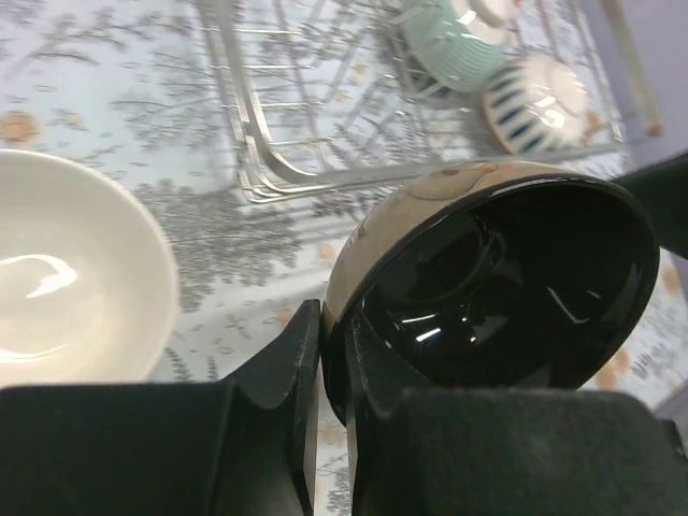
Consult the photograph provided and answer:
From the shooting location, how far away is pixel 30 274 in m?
0.23

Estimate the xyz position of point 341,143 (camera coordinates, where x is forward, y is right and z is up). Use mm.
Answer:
(355, 5, 100)

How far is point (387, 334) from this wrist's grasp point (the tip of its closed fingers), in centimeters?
4.1

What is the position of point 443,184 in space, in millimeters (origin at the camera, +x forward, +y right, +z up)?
(117, 30, 22)

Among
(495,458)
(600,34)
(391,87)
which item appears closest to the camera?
(495,458)

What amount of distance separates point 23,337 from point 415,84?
37.7 cm

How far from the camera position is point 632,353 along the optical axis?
488 millimetres

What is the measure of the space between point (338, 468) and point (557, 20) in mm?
619

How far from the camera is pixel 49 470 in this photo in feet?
0.10

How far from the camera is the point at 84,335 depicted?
0.24 meters

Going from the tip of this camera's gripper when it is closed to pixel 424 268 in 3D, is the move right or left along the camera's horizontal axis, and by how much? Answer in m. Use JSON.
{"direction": "right", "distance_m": 0.039}

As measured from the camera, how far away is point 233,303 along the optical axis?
28.7 cm

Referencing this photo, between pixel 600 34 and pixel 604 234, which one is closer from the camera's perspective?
pixel 604 234

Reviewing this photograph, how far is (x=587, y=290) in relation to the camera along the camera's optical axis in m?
0.15

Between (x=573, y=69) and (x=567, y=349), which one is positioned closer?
(x=567, y=349)

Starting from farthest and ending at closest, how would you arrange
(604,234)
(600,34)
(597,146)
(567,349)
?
(600,34) → (597,146) → (567,349) → (604,234)

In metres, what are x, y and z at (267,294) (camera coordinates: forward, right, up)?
(0.299, -0.048, -0.023)

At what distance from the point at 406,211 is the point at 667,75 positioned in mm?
667

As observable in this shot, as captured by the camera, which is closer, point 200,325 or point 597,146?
point 200,325

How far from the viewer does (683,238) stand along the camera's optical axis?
20.9cm

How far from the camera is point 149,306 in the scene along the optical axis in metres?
0.22

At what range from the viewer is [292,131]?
0.34m

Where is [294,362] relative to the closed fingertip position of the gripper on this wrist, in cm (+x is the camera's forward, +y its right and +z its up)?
(-5.9, -0.8, -0.4)

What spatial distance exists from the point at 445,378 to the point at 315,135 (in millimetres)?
233

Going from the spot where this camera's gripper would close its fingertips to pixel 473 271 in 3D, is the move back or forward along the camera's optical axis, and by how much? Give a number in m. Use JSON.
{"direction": "forward", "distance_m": 0.030}

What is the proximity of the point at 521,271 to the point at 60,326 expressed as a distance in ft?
0.80

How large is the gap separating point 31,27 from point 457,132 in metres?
0.35
